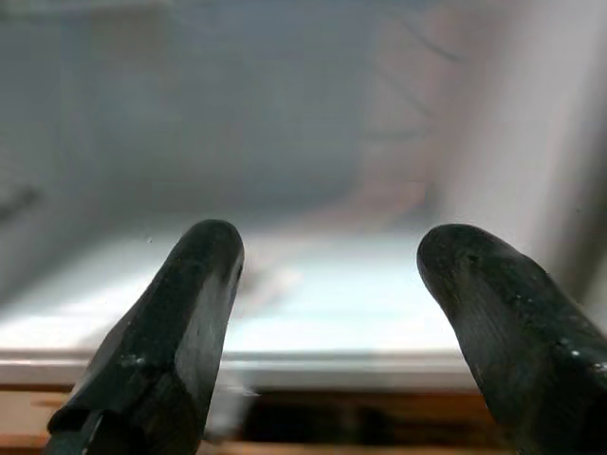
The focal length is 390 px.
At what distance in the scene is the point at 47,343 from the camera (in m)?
0.25

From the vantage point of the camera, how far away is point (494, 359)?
7.2 centimetres

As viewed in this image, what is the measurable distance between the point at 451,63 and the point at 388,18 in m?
0.07

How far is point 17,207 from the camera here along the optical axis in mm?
301

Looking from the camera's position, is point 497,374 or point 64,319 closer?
point 497,374

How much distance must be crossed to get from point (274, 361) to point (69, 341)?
5.50 inches

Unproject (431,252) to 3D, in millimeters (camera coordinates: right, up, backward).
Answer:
(31, -7, -96)

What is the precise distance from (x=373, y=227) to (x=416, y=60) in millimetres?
145

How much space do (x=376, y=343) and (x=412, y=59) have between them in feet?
0.75

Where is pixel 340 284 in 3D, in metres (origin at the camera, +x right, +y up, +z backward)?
(0.025, -0.046, -0.284)

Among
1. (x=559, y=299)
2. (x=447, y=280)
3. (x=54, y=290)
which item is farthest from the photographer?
(x=54, y=290)

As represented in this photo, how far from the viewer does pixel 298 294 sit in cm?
27.8

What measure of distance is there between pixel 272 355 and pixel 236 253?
159 millimetres

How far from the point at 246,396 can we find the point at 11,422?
0.15 meters

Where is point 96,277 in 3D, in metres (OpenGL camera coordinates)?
(-0.171, -0.044, -0.304)

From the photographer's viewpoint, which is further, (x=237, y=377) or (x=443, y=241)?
(x=237, y=377)

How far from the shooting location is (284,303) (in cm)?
27.0

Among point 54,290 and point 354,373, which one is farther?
point 54,290

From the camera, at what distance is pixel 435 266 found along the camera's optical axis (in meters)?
0.09

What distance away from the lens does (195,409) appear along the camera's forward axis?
6.7 cm

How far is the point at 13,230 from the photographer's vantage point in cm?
29.8

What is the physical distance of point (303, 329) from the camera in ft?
0.82

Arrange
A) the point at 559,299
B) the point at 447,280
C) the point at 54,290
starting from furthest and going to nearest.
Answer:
the point at 54,290 > the point at 447,280 > the point at 559,299
